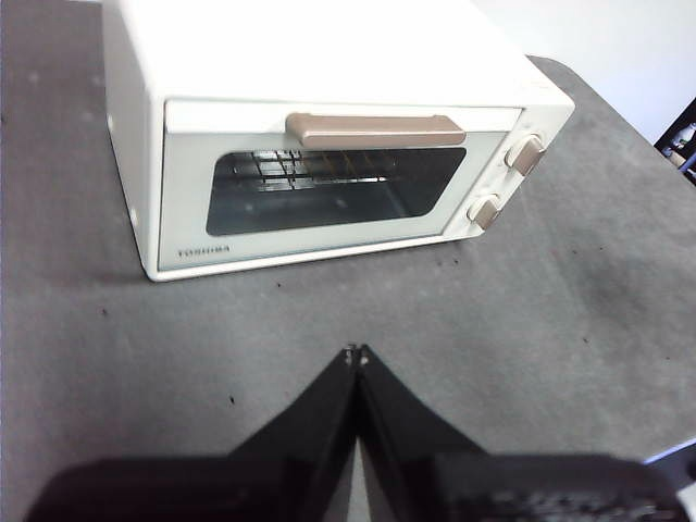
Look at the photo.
point (x=81, y=412) depth value (centimetres) ... 33.8
point (x=77, y=340) z distance from camera (centimetres) ... 36.7
distance point (x=447, y=81) to point (x=447, y=24) (centimetres) ... 10.5
